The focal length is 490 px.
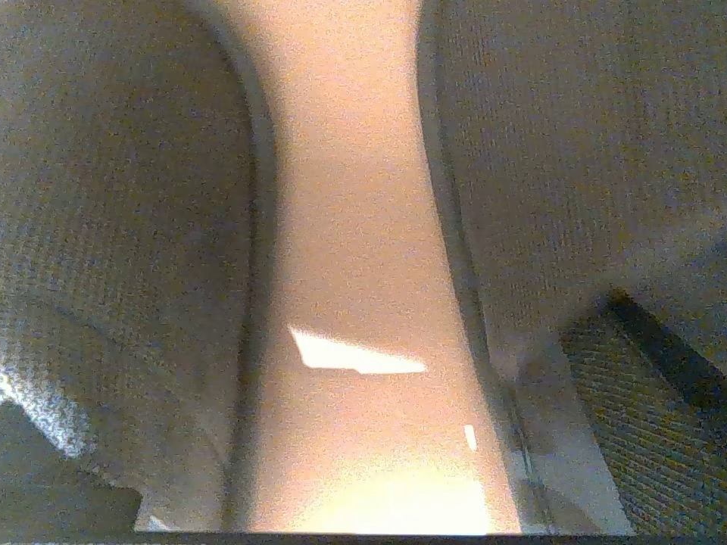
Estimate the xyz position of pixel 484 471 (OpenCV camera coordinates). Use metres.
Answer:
(0.033, 0.055, 0.137)

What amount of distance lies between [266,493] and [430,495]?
0.046m

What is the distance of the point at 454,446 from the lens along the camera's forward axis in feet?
0.449

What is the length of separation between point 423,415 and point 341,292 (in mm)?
41

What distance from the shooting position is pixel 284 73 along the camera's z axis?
0.139m

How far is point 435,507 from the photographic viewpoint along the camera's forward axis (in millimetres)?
136

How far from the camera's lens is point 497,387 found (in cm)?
13.3

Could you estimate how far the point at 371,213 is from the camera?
140 mm

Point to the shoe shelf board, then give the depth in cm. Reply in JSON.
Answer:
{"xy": [352, 228], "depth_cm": 14.0}

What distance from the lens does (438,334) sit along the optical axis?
0.453 feet

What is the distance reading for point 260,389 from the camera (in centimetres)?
13.7

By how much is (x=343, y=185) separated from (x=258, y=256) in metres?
0.032

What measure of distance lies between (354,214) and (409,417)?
0.059 meters

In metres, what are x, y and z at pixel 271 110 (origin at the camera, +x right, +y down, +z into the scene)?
(-0.027, -0.047, 0.140)

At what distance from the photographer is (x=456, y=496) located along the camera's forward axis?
0.446 ft
